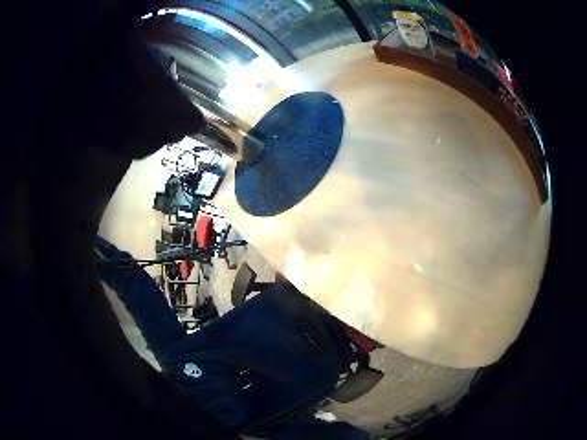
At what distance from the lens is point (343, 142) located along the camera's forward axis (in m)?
0.217

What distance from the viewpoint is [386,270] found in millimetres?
134

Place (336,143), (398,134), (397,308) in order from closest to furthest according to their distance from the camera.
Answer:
(397,308) → (398,134) → (336,143)

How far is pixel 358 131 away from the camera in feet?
0.668

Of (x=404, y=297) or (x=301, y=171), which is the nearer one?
(x=404, y=297)

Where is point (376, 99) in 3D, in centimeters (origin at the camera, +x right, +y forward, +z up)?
(14.1, 19.2, 17.6)

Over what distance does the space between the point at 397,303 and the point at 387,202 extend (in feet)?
0.394

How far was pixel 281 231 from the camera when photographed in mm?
248

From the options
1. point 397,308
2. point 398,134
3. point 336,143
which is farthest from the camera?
point 336,143

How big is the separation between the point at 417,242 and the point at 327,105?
0.291 meters

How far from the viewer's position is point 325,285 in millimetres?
174

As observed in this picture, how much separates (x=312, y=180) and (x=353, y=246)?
12.3 centimetres

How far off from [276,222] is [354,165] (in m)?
0.170

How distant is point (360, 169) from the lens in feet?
0.618

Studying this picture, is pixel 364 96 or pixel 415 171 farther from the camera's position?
pixel 364 96

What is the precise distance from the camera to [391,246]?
0.139 m

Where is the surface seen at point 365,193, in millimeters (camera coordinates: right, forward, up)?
(92, 176, 9)

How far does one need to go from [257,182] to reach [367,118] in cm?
26.9

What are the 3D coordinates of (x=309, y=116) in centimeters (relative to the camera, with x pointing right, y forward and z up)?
(2.8, 28.5, 18.7)

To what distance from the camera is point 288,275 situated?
214 mm

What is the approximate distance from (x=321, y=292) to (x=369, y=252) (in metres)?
0.087

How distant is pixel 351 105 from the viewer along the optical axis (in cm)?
22.4
